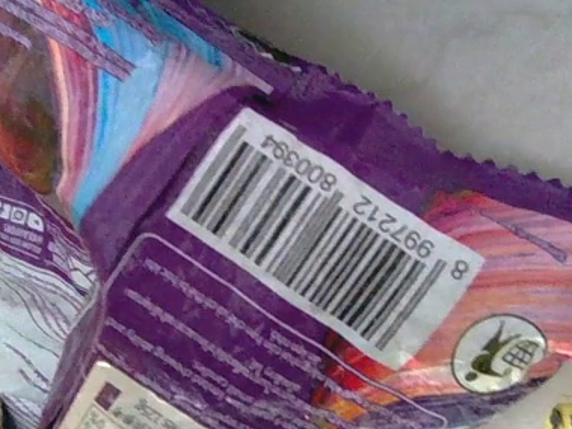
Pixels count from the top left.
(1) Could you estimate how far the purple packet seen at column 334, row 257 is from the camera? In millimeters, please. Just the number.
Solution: 75
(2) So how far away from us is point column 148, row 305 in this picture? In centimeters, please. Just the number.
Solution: 7.8
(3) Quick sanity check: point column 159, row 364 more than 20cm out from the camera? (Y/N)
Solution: N.
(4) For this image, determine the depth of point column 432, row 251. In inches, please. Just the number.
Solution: 3.0
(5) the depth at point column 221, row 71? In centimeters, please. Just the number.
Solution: 7.9
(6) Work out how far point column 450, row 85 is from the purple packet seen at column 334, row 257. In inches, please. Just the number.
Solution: 1.6
